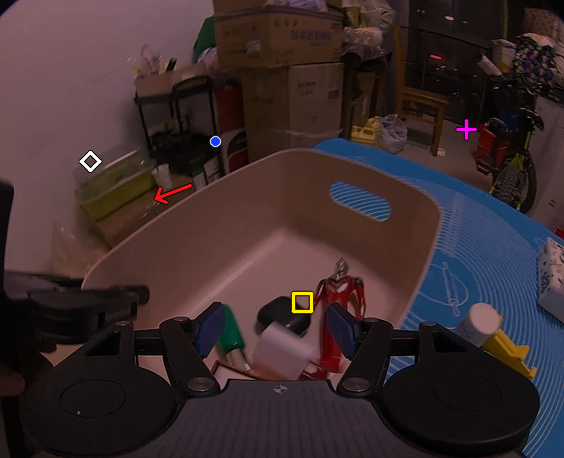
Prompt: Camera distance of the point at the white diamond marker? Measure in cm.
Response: 82.2

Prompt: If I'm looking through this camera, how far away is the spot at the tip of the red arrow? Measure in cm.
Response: 86.7

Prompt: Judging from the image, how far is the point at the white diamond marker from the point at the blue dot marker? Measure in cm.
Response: 54.2

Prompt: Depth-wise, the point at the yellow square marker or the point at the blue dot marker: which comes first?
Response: point at the yellow square marker

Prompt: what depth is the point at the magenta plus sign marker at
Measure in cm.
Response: 216.2

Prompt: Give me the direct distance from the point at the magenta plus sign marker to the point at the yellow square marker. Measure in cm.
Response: 307.2

